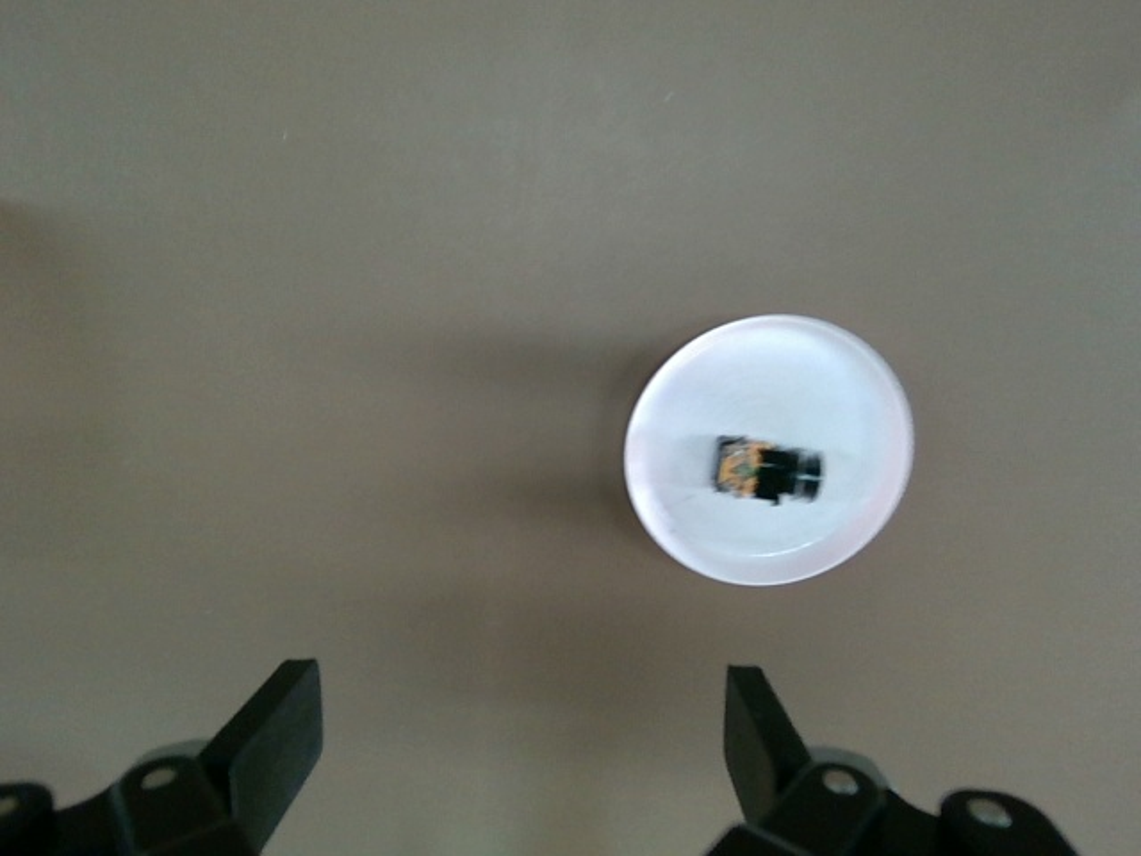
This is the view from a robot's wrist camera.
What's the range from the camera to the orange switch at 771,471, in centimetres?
Close to 44.1 cm.
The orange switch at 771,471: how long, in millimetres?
Approximately 66 mm.
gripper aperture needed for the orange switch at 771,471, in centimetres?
3.7 cm or so.
